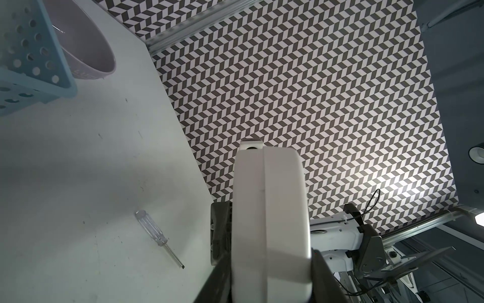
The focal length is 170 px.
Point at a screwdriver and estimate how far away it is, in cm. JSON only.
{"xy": [145, 220], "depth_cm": 31.9}
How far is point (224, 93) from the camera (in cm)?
66.5
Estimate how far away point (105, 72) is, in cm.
26.7
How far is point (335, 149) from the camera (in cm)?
67.0
